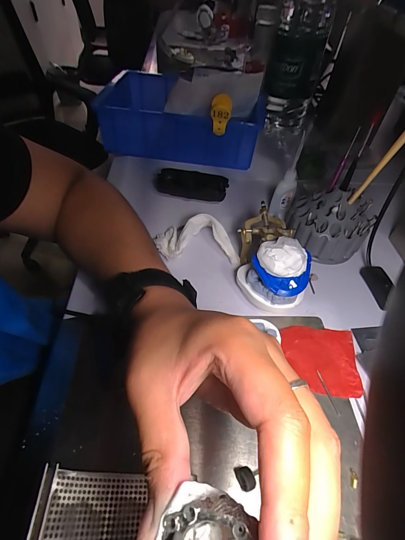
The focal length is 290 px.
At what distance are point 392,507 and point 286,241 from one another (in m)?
0.244

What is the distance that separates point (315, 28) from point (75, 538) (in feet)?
2.319

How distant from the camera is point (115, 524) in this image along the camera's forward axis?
19.9cm

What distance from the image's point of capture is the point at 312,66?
0.557 meters

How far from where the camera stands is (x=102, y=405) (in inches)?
10.22

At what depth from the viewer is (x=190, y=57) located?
897mm

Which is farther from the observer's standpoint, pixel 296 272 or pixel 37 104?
pixel 37 104

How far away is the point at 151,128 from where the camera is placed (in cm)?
50.6

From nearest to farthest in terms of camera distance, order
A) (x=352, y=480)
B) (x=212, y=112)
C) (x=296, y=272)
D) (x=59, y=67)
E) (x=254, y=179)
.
(x=352, y=480), (x=296, y=272), (x=212, y=112), (x=254, y=179), (x=59, y=67)

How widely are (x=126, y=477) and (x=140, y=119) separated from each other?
1.656ft

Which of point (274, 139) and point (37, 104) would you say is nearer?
point (274, 139)

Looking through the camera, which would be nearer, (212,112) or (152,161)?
(212,112)

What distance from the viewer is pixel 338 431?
266mm

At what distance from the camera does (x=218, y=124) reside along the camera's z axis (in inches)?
18.82

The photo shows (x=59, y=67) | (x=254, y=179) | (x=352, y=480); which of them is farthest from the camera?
(x=59, y=67)

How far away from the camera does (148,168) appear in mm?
531

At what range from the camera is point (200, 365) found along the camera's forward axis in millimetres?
143

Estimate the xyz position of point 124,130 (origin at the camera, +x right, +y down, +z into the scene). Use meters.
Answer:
(-0.142, -0.253, 0.533)

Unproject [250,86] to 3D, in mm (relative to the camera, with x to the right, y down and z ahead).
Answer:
(83, -318, 508)

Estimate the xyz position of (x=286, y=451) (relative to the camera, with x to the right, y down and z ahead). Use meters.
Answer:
(0.030, 0.063, 0.103)

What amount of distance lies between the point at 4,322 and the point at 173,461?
0.245 m

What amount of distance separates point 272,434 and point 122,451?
0.187 metres

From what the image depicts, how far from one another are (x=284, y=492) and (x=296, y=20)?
678mm
